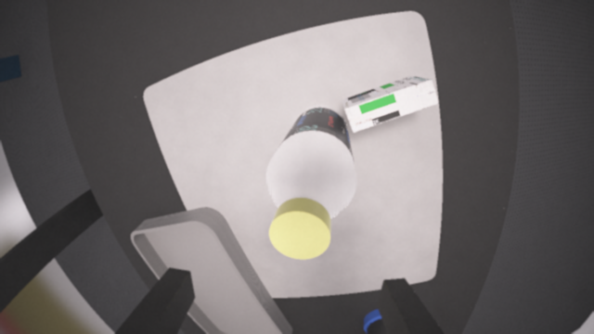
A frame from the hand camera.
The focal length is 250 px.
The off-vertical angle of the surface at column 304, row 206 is 0°.
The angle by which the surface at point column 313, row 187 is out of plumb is 26°.
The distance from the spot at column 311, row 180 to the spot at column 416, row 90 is 14 cm.
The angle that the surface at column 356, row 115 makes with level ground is 0°.
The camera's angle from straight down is 25°.
